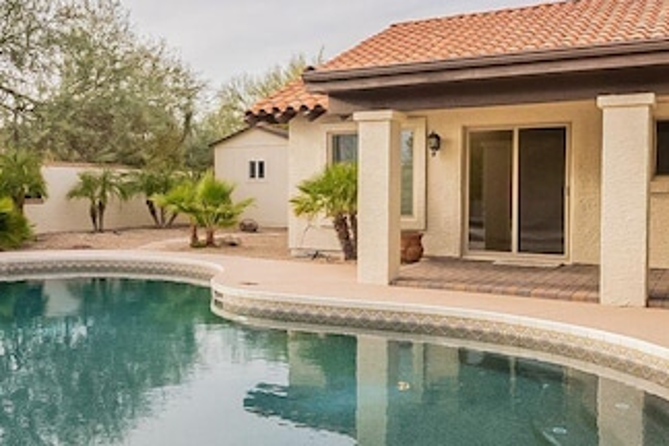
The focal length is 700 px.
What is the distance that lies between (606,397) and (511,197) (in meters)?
7.13

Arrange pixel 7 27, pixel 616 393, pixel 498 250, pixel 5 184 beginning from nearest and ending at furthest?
pixel 616 393 < pixel 498 250 < pixel 5 184 < pixel 7 27

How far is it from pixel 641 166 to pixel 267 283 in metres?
5.41

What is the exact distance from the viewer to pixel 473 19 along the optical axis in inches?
589

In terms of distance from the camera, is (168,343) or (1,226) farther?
(1,226)

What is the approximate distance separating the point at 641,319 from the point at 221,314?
549 cm

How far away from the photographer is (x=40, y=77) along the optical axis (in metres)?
24.8

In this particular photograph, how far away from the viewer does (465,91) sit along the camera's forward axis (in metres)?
10.8

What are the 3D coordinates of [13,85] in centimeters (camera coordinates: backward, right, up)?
(-2436, -1172, 501)

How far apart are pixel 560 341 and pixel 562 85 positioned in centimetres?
375

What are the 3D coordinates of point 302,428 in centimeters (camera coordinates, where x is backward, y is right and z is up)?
(-599, -29, -173)

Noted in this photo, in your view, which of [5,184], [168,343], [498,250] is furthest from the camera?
[5,184]

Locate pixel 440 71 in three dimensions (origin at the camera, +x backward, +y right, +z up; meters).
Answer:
(-10.48, 1.50, 2.21)

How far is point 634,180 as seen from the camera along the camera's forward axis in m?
9.58

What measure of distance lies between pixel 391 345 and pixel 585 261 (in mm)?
5693

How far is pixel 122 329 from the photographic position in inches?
375

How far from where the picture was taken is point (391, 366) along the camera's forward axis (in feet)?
26.0

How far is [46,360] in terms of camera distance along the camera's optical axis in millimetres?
7831

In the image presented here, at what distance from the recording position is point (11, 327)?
9.48m

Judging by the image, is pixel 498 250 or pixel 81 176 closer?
pixel 498 250

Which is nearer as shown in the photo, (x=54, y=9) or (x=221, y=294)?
(x=221, y=294)

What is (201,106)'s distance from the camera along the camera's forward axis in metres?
32.8

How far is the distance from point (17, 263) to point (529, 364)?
33.5ft
